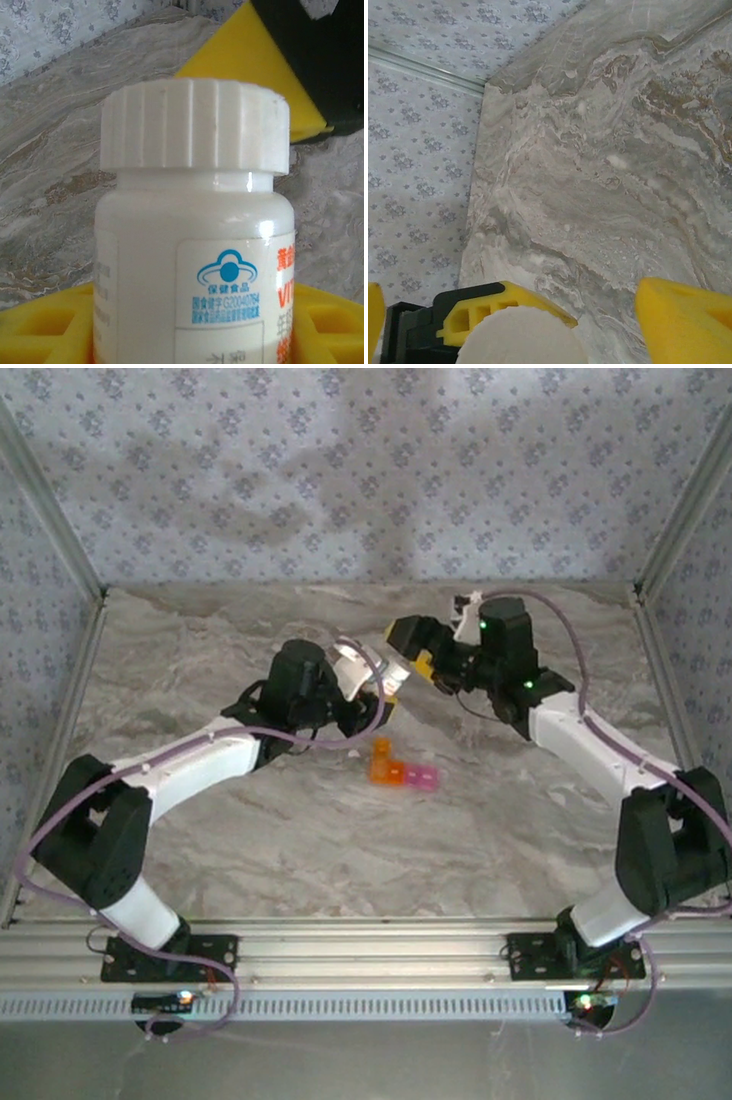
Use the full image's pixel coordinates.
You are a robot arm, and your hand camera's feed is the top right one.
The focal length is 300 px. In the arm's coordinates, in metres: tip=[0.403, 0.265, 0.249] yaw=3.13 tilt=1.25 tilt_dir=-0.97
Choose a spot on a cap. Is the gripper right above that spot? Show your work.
Cap: pixel (520, 342)
Spot straight below the gripper: (527, 294)
Offset right in the picture ~ 0.000 m
Offset up in the picture ~ -0.013 m
Picture right, in the arm's axes = (cos(yaw), sin(yaw)) = (cos(3.13), sin(3.13)) = (-1.000, 0.012)
Picture up, in the arm's axes = (-sin(yaw), cos(yaw)) = (-0.012, -1.000)
Move = offset right * picture right + offset up * picture up = 0.000 * (-1.000, 0.012) + (-0.013) * (-0.012, -1.000) = (0.000, 0.013) m
Target = tip + move = (0.403, 0.265) + (0.000, 0.013) = (0.403, 0.278) m
Length of the move = sqrt(0.000**2 + 0.013**2) = 0.013 m
Lined up (within 0.02 m)? 0.013 < 0.02, so yes
